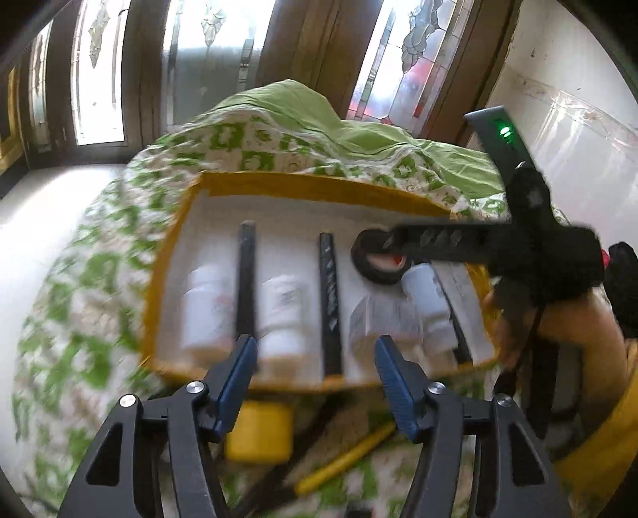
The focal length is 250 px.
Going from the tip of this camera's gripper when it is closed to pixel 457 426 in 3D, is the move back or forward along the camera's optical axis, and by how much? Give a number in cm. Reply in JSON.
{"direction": "back", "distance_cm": 7.9}

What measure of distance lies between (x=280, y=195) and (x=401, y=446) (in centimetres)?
25.2

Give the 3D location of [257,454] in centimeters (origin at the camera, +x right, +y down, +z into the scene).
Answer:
(-3.2, 9.7, 10.4)

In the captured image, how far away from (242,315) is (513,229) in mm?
172

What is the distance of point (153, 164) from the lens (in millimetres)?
248

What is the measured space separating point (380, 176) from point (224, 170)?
0.708 feet

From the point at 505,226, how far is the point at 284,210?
202 millimetres

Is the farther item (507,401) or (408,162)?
(408,162)

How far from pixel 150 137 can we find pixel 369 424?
1.479 m

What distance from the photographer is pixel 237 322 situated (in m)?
0.159

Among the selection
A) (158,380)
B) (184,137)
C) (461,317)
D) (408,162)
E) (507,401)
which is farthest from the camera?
(408,162)

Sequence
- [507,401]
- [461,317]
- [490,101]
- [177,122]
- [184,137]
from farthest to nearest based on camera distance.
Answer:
[177,122]
[490,101]
[184,137]
[461,317]
[507,401]

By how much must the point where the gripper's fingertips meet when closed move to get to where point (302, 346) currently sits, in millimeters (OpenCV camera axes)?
(-8, 9, 16)

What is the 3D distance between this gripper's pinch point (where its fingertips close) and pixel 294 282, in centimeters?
5.1

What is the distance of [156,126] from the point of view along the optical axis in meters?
0.896

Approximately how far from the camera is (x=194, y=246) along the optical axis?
0.198m

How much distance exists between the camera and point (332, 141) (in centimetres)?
35.3

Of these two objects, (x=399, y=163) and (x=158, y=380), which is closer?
(x=158, y=380)

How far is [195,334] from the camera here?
130 millimetres

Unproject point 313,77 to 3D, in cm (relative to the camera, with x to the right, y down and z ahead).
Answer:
(-0.9, -80.2, 75.6)

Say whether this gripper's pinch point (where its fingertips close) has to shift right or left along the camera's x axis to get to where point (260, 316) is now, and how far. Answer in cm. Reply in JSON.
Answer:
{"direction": "left", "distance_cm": 3.7}

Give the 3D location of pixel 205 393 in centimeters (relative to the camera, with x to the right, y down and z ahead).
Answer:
(-3.7, 4.0, 6.9)

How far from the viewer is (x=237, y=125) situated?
26.0cm

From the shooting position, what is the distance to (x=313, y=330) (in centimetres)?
18.3

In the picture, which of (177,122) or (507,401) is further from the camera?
(177,122)

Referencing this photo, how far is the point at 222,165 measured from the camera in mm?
269

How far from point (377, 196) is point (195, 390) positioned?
246 millimetres
